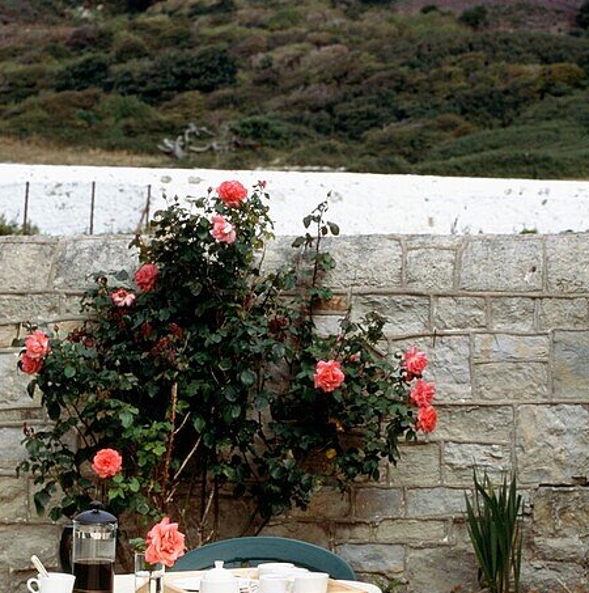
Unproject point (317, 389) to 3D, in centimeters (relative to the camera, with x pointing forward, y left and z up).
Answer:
(644, -9, -38)

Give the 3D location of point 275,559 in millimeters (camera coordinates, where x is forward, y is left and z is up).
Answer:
(4869, 59, -815)

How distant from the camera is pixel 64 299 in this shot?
6.98 meters

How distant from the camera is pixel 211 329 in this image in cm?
660

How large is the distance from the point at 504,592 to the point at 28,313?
241cm

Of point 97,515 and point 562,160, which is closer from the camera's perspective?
point 97,515

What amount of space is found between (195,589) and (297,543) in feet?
2.40

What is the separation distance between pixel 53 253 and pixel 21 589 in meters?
1.52

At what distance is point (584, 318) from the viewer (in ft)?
21.5

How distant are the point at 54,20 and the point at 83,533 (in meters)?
38.0

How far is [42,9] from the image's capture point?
41453 mm

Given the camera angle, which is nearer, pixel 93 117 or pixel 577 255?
pixel 577 255

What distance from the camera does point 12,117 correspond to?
3314cm

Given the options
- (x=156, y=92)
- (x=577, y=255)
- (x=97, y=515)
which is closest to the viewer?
(x=97, y=515)

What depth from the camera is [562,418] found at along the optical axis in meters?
6.59

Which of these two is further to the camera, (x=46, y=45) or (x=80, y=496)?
(x=46, y=45)

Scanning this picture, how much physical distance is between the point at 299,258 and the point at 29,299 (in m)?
1.22

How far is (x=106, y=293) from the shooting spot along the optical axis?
679cm

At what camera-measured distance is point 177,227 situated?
671 cm

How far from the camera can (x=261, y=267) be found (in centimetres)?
686

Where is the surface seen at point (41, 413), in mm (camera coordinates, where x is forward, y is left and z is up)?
(6995, 1125, -517)

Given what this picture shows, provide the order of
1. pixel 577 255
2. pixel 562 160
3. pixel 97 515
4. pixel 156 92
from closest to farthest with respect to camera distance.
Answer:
pixel 97 515
pixel 577 255
pixel 562 160
pixel 156 92

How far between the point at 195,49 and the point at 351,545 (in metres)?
30.9
